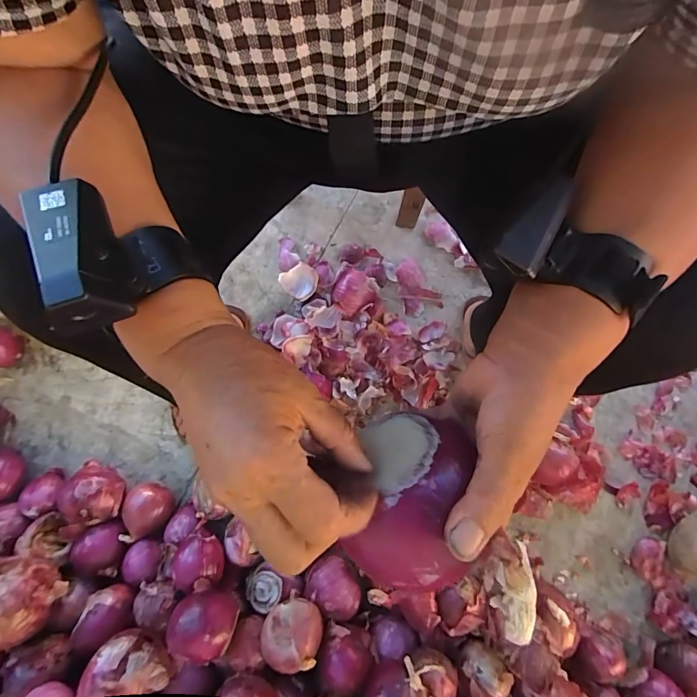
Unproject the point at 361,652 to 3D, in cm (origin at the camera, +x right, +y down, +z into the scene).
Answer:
(1.9, 43.4, 55.1)

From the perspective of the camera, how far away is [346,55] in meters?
0.210

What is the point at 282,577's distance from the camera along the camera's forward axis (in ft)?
1.971

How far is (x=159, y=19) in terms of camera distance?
19.6 cm

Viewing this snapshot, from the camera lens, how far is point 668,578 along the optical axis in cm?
66.5

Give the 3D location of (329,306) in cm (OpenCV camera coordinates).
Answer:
(-3.6, -7.8, 72.6)

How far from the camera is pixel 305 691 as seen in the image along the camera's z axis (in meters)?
0.552

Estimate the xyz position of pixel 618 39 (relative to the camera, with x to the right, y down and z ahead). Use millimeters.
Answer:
(135, -155, 194)

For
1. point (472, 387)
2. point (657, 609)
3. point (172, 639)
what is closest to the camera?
point (472, 387)

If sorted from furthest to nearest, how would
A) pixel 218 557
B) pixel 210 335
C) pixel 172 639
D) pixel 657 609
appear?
1. pixel 657 609
2. pixel 218 557
3. pixel 172 639
4. pixel 210 335

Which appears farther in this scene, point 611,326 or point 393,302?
point 393,302

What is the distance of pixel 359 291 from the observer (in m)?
0.710

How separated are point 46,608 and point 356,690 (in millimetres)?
444

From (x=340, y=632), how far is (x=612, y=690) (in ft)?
1.432

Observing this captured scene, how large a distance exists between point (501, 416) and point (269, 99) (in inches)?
9.30

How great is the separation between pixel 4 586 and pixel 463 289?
0.846 metres

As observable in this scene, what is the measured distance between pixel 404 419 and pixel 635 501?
688 mm

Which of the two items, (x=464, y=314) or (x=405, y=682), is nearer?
(x=405, y=682)

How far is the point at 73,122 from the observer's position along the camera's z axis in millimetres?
203

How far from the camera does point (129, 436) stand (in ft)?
2.333

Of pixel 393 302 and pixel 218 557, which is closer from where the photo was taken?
pixel 218 557

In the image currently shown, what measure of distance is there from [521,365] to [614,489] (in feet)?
2.102

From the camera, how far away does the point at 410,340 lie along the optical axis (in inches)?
27.68
